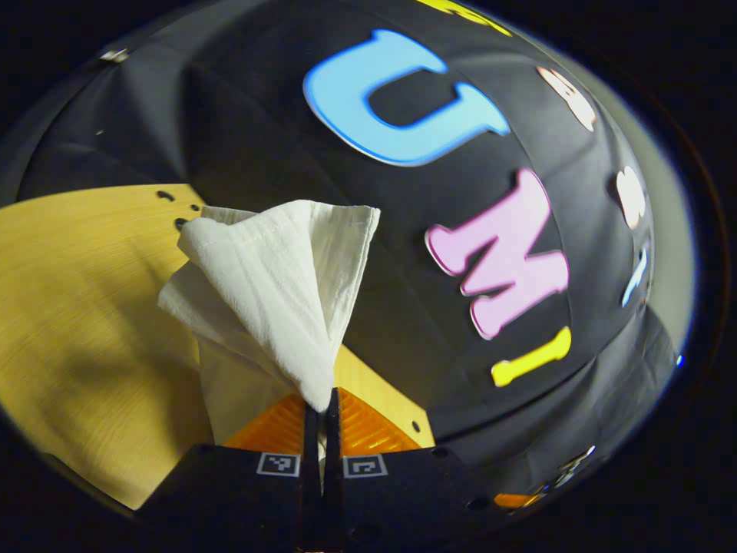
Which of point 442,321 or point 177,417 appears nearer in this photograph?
point 177,417

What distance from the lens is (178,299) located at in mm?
94

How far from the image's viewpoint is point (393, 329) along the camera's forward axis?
0.539 m

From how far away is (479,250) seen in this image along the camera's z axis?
427 mm

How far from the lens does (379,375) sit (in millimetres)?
637

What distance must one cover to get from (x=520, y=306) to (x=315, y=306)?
52.2 centimetres

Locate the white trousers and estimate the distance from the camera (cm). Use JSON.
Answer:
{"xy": [273, 284], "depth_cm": 11.3}

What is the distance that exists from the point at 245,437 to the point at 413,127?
1.473ft

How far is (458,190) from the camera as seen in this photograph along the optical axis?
37.7 centimetres

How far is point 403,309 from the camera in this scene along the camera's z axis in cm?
50.7

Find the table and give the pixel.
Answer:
(66, 307)

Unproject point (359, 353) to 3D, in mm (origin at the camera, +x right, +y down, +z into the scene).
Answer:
(-18, 222, 595)

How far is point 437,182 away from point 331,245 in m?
0.301

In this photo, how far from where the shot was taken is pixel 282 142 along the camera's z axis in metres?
0.352

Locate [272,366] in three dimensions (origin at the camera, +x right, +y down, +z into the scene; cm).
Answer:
(-4.7, 5.2, 10.9)

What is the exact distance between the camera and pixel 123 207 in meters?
0.233

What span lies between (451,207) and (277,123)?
34.7 cm

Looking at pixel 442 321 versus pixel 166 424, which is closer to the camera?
pixel 166 424

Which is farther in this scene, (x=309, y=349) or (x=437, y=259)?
(x=437, y=259)
